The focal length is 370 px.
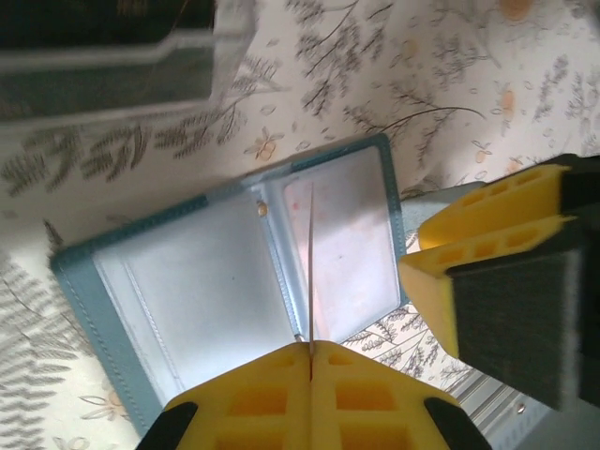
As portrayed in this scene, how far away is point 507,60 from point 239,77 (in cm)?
18.1

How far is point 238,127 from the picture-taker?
0.153 meters

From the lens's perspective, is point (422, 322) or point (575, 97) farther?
point (575, 97)

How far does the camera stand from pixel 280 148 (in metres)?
0.165

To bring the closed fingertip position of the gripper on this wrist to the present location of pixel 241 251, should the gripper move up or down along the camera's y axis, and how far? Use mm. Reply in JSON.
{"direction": "up", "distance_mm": 23}

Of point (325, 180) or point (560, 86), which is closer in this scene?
point (325, 180)

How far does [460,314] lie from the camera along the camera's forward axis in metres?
0.120

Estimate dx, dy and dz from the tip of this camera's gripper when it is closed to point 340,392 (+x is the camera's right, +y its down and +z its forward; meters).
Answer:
(0.005, -0.002, -0.024)

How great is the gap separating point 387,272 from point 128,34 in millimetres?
161

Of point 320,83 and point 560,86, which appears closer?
point 320,83

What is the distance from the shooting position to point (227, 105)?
14.9cm

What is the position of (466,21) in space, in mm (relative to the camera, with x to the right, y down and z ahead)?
(93, -116, 206)

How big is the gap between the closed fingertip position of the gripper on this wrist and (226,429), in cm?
3.9

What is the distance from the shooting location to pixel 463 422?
56mm

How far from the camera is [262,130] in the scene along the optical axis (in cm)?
15.9

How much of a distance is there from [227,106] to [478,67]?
16.0cm

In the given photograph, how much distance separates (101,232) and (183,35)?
0.077 meters

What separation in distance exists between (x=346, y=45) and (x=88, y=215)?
133 mm

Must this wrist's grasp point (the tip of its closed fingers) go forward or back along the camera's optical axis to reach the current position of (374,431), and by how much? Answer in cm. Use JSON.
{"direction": "back", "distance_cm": 3.6}

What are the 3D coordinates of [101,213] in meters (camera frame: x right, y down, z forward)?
(-0.075, -0.005, 0.134)

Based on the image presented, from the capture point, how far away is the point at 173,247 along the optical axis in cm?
14.9

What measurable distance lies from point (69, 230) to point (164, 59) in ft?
0.230

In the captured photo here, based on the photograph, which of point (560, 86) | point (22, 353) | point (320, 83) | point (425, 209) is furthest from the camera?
point (560, 86)

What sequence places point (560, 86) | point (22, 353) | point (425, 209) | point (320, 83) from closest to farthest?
1. point (22, 353)
2. point (320, 83)
3. point (425, 209)
4. point (560, 86)

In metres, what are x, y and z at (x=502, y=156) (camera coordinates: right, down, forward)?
(0.137, -0.048, 0.248)

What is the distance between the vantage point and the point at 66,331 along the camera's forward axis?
136 millimetres

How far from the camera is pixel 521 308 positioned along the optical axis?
10.7cm
